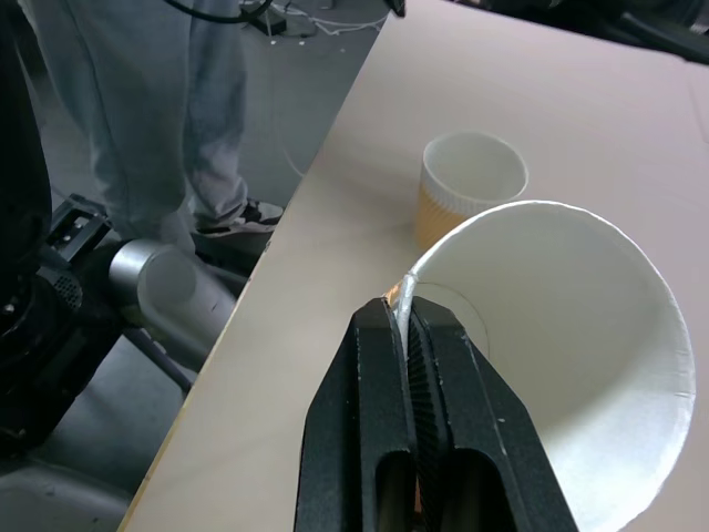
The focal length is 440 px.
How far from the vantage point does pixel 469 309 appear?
0.484 ft

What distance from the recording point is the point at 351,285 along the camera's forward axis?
33.1 cm

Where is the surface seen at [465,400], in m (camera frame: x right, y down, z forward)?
(0.017, 0.020, 0.063)

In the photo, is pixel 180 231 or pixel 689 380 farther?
pixel 180 231

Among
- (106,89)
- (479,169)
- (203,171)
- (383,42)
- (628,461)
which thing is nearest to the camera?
(628,461)

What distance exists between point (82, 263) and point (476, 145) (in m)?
0.380

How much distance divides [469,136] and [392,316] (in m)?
0.270

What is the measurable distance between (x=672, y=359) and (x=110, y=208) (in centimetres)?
101.8

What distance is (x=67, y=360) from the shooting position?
0.351 meters

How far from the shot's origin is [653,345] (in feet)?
0.359

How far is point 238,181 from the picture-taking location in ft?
3.843

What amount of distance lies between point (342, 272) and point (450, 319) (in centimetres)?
25.9

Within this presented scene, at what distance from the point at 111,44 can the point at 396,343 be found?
0.722 m

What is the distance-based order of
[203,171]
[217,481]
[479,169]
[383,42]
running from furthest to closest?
[203,171], [383,42], [479,169], [217,481]

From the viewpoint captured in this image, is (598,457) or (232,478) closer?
(598,457)

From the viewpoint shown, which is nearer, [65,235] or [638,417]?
[638,417]

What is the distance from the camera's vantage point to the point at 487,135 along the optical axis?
0.316m

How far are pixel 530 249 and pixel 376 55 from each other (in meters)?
0.461

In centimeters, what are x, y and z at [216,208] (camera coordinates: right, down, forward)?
(-35.4, -15.3, 115.9)

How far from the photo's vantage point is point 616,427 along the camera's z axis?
109 millimetres

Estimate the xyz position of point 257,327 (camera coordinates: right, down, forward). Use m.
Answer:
(-0.064, 0.043, 0.305)

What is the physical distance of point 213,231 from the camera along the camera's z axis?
4.047 ft

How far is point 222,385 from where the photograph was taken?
28.0cm
